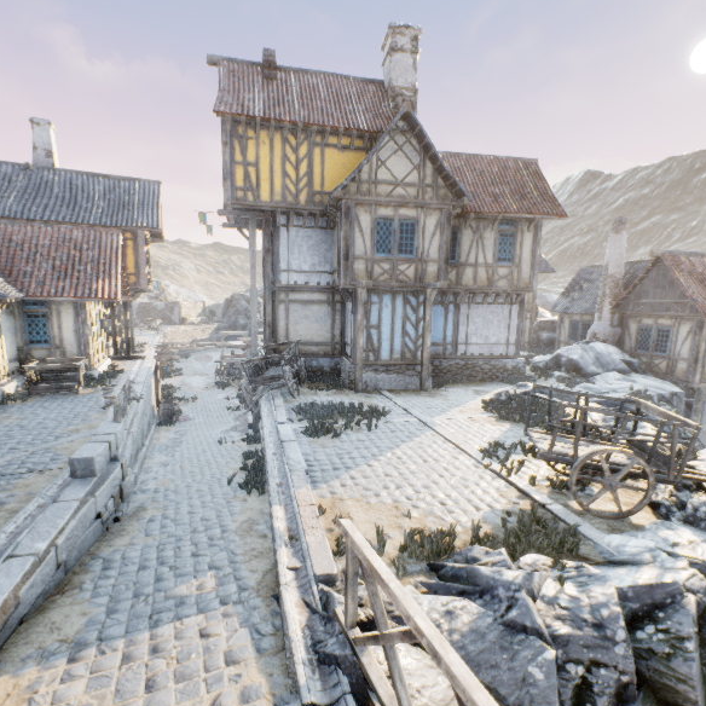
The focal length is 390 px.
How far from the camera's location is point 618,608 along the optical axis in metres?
4.20

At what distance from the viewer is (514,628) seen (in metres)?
3.82

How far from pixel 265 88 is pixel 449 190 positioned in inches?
324

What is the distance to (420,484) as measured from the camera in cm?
729

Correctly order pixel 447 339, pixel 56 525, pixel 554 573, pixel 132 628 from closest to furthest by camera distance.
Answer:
pixel 132 628
pixel 554 573
pixel 56 525
pixel 447 339

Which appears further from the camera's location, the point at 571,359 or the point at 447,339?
the point at 571,359

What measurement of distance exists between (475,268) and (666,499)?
452 inches

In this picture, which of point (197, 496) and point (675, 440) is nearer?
point (675, 440)

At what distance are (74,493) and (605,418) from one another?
509 inches

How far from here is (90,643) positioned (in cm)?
398

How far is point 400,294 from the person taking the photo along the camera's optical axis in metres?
14.9

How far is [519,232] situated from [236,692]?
56.9ft

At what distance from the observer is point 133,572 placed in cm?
542

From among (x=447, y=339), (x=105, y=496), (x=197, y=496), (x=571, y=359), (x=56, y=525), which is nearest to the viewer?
(x=56, y=525)

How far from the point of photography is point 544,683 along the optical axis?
346 centimetres

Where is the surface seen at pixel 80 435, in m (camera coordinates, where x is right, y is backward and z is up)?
(-6.72, -9.31, -2.04)

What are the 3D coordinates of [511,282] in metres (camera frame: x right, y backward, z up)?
(6.73, -16.67, 2.99)

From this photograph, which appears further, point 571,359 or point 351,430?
point 571,359

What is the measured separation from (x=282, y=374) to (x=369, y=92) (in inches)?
501

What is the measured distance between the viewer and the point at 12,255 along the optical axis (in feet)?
48.5

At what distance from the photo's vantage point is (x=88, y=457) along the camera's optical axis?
6.78m

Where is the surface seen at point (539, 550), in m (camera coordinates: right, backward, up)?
(2.57, -5.32, -2.72)

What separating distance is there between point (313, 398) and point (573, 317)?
19.8m
